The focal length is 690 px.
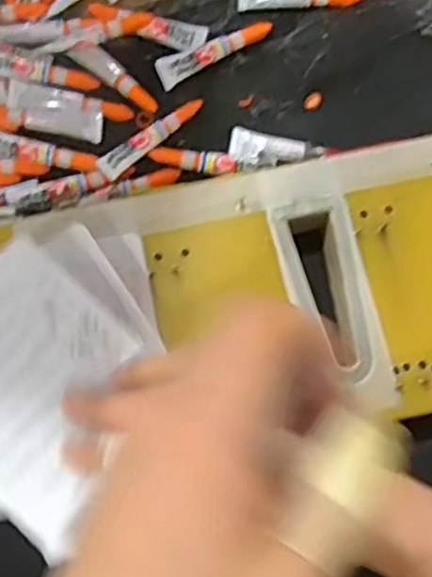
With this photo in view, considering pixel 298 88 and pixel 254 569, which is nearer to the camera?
pixel 254 569

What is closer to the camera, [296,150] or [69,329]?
[69,329]

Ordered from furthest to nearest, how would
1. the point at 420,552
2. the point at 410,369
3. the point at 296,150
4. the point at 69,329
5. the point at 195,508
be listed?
the point at 296,150
the point at 410,369
the point at 69,329
the point at 420,552
the point at 195,508

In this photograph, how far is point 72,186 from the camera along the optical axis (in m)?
0.46

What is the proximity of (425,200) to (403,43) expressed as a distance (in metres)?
0.14

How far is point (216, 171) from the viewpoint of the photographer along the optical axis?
46.8 centimetres

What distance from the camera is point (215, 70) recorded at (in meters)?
0.49

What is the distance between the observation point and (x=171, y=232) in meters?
0.43

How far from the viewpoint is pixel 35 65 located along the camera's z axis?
0.48 m

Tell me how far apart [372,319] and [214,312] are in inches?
3.70

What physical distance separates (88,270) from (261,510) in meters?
0.23

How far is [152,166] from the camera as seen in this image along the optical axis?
0.47m

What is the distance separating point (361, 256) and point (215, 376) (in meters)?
0.26

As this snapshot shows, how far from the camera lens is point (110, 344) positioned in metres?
0.37

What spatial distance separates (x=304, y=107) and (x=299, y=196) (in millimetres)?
92

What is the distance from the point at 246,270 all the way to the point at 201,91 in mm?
146

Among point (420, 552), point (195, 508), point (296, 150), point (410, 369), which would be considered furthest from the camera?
point (296, 150)

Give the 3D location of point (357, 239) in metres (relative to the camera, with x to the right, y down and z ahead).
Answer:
(0.086, -0.030, 0.427)

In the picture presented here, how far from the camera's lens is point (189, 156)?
471 millimetres

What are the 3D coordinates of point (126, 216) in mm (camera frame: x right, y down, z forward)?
(-56, -45, 427)

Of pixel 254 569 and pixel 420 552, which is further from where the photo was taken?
pixel 420 552

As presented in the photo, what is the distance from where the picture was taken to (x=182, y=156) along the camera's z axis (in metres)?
0.47

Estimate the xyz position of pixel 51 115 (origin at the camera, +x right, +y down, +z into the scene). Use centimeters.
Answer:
(-11.4, -12.0, 47.4)
